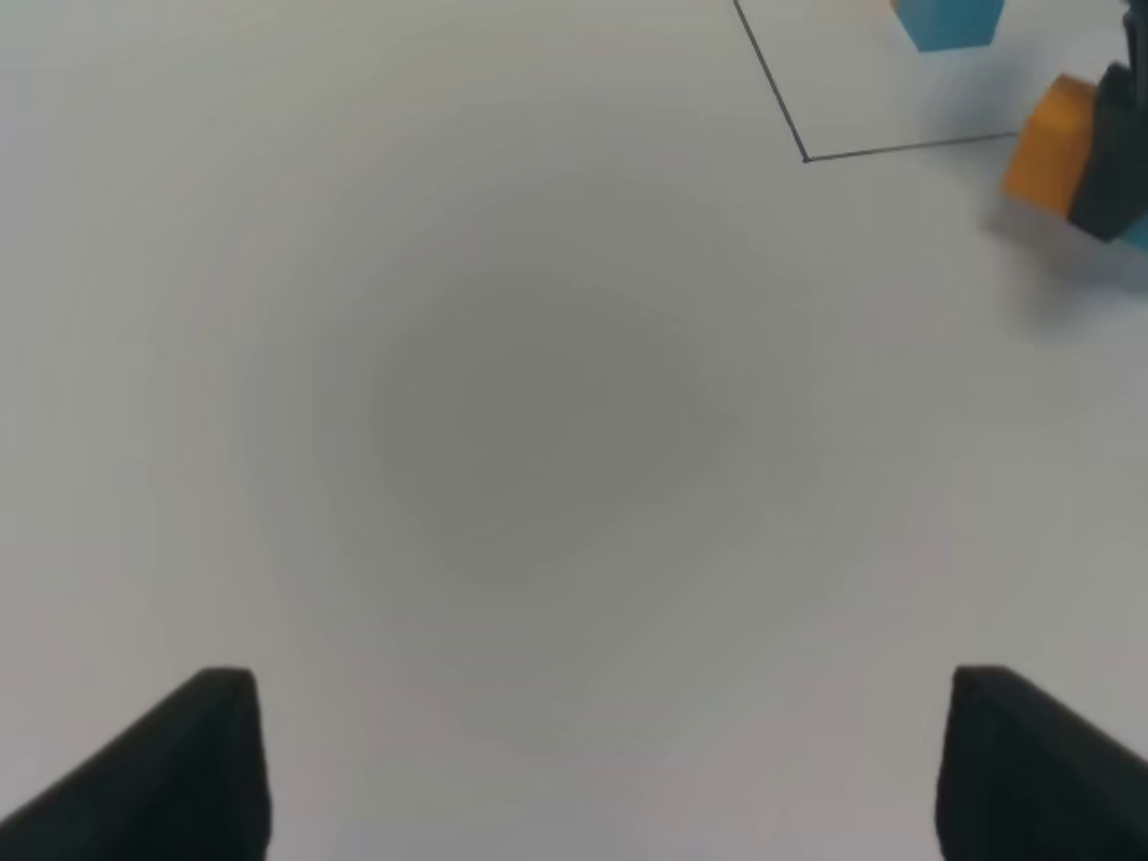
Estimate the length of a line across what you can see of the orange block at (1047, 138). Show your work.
Actual size ~ 2.8 cm
Endpoints: (1023, 129), (1088, 155)
Size in the image = sqrt((1088 - 1023)**2 + (155 - 129)**2) = 70 px
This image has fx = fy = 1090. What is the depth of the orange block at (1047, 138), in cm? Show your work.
Distance from the camera = focal length * actual size / size in the image = 1090 * 2.8 / 70 = 43.6 cm
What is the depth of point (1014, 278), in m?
0.466
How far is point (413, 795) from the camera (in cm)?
34.1
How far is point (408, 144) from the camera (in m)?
0.525
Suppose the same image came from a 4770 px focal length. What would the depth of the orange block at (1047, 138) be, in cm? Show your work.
Distance from the camera = focal length * actual size / size in the image = 4770 * 2.8 / 70 = 190.8 cm
